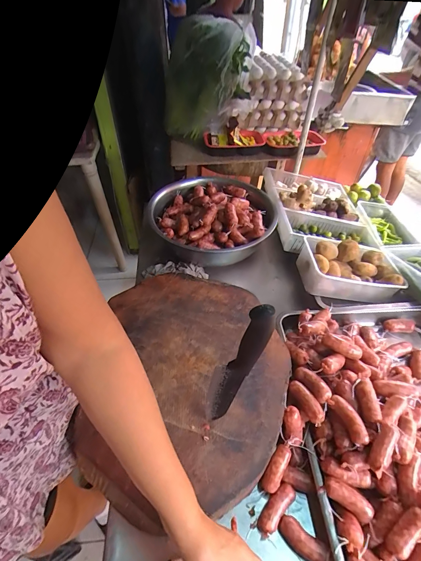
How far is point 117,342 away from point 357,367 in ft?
1.50

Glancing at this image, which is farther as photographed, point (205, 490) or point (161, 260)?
point (161, 260)

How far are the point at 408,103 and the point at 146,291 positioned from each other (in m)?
1.54

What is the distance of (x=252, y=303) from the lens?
671mm

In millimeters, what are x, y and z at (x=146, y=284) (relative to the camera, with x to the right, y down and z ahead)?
(-148, 10, 699)

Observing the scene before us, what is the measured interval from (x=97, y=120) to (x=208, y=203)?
897 millimetres

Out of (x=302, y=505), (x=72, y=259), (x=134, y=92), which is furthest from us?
(x=134, y=92)

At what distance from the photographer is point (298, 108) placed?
3.701 ft

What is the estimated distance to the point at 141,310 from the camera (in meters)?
0.66

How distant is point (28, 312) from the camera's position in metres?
0.26

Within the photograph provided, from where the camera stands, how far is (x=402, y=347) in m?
0.67

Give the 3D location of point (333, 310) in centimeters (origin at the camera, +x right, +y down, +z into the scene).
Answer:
(29.6, 7.2, 72.8)

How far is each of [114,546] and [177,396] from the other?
232 millimetres

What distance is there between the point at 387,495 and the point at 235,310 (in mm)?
396

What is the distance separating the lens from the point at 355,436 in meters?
0.48

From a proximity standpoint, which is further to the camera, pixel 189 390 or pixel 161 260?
pixel 161 260

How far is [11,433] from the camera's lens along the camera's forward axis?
370 millimetres

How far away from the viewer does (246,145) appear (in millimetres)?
1105

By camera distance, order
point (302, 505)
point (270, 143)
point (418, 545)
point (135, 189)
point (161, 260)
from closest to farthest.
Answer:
point (418, 545)
point (302, 505)
point (161, 260)
point (270, 143)
point (135, 189)

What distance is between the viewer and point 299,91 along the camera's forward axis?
3.686 feet

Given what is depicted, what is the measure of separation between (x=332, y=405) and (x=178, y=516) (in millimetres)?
311

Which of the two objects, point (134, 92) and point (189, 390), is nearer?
point (189, 390)

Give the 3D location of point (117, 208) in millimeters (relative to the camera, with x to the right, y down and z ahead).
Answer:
(-537, -415, 1757)
